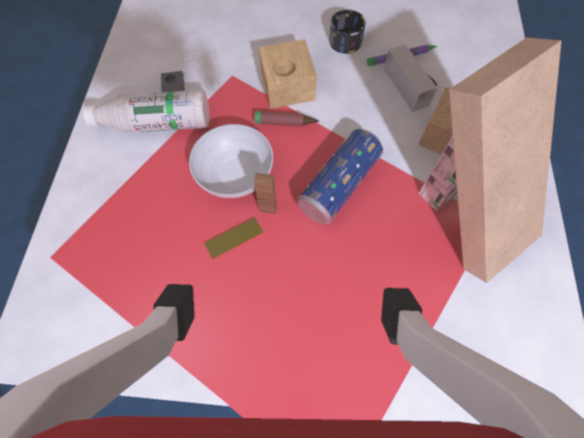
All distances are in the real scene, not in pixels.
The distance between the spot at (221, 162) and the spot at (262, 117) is 3.6 inches.
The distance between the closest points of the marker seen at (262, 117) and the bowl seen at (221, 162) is 1.4 inches.
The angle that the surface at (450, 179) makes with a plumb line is 0 deg.
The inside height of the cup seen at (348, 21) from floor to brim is 1.5 inches.
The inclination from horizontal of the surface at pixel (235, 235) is 0 deg.
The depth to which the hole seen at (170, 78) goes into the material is 0.3 inches.
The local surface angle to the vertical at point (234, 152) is 59 deg.
